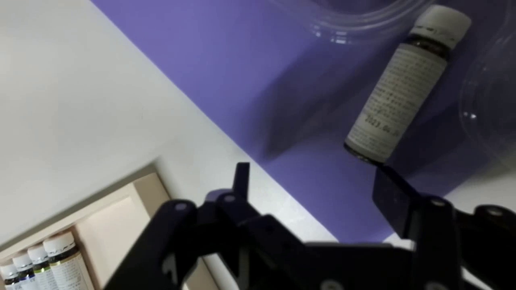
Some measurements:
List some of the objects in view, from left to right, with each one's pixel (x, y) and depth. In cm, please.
- small bottle with white cap: [23, 264], 27.3 cm
- small bottle with white cap: [45, 279], 26.5 cm
- small bottle with white cap: [67, 266], 25.7 cm
- light wooden tray: [105, 227], 25.6 cm
- purple paper sheet: [290, 97], 18.4 cm
- clear plastic container: [341, 21], 16.7 cm
- small bottle with white cap: [418, 63], 14.3 cm
- clear plastic container: [487, 112], 15.5 cm

